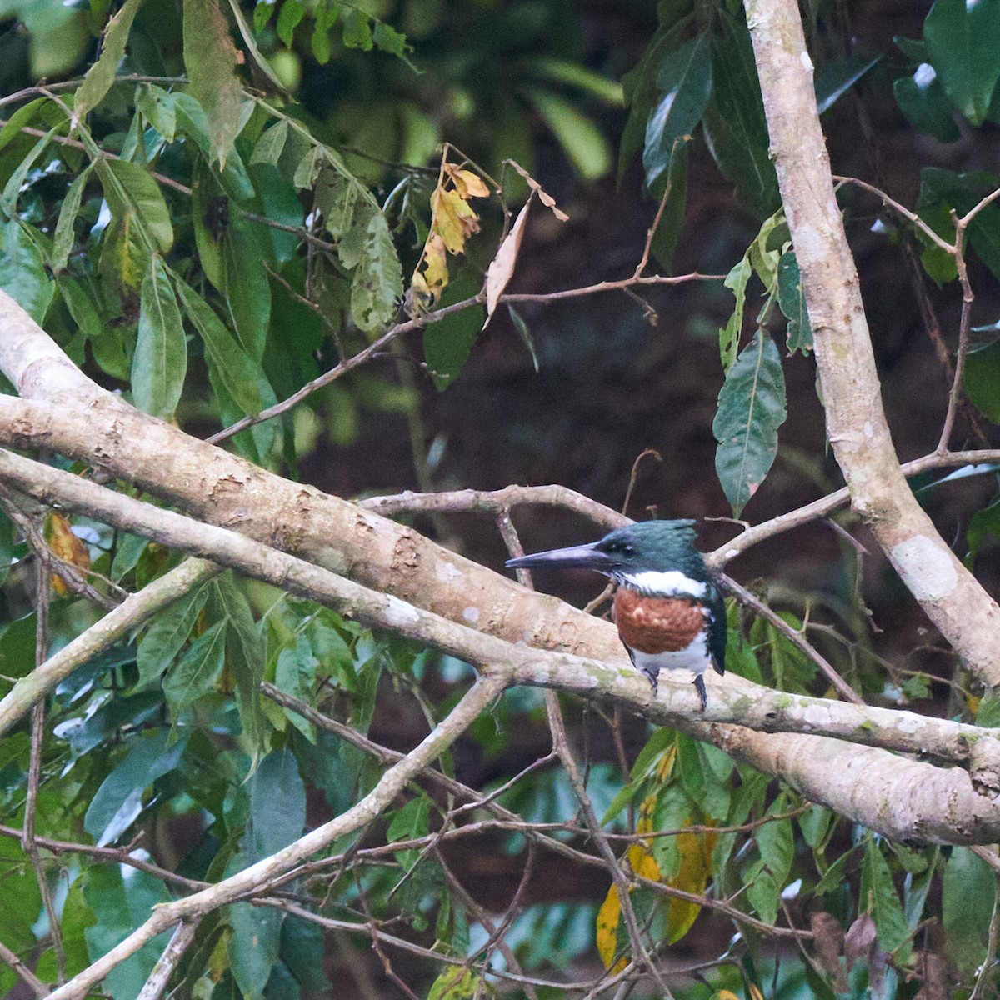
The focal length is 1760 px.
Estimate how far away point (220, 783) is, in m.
1.357
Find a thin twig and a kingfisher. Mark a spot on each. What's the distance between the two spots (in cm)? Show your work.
Thin twig: at (36, 768), depth ≈ 110.2 cm
Kingfisher: at (655, 596), depth ≈ 116.1 cm
Offset in the image plane ≈ 40.6 cm
Depth offset = 116.1 - 110.2 = 5.9 cm
Distance = √(offset in the image plane² + depth offset²) = √(40.6² + 5.9²) = 41.0 cm
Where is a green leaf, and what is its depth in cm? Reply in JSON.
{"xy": [740, 119], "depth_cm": 136.0}
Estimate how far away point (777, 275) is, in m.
1.167
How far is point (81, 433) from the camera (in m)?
1.030
